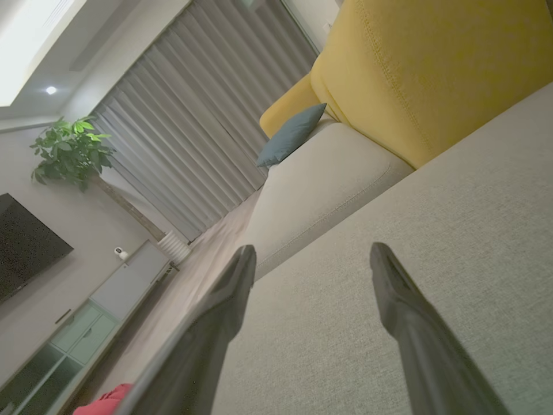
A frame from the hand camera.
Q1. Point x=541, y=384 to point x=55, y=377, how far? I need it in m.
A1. About 2.56 metres

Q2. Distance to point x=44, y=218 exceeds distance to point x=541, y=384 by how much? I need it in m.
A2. About 2.77 metres

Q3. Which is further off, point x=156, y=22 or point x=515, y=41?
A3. Point x=156, y=22

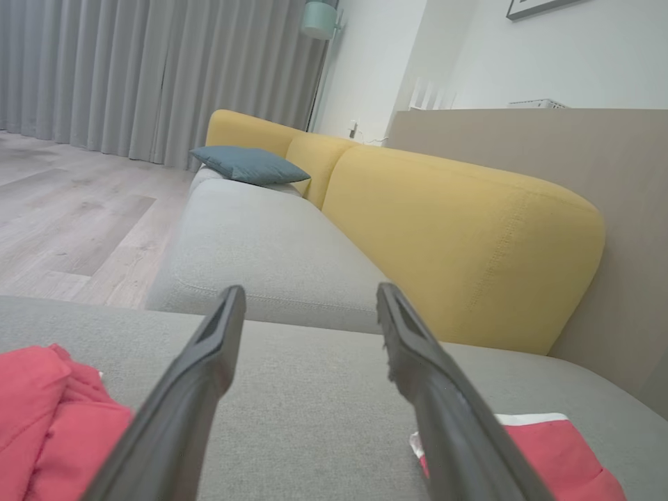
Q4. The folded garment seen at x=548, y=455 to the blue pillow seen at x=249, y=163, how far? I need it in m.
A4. About 1.62 metres

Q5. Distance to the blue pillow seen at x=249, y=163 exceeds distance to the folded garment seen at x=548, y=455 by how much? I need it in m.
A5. About 1.38 metres

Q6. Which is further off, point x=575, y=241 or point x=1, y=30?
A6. Point x=1, y=30

